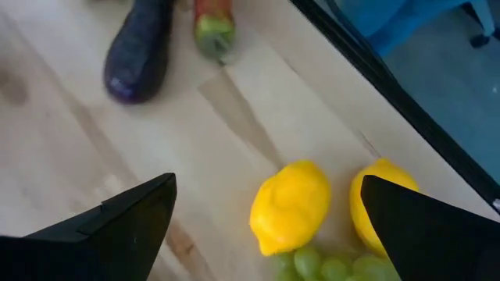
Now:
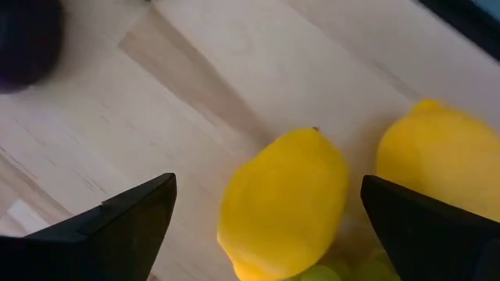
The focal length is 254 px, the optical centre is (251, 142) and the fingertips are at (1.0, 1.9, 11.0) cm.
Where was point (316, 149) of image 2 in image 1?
[314, 173]
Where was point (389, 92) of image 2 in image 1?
[361, 149]
